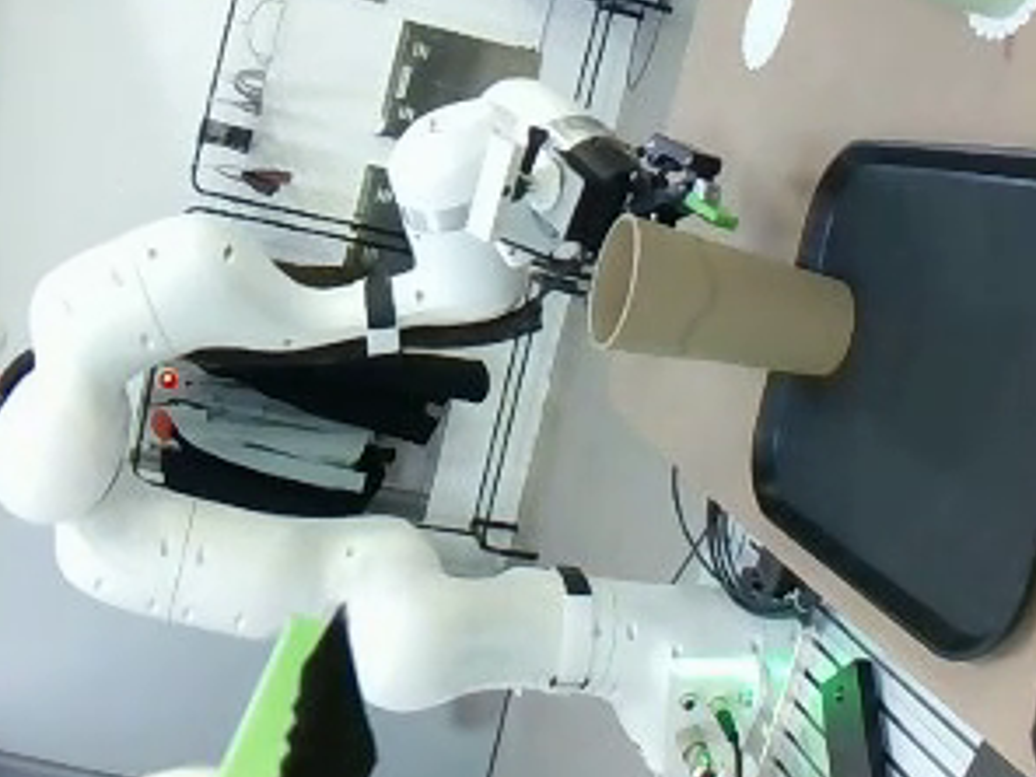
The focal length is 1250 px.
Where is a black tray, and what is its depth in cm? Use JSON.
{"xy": [918, 467], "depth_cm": 69.7}
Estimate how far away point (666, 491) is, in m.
3.524
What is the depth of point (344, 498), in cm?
428.5
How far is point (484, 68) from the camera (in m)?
4.562
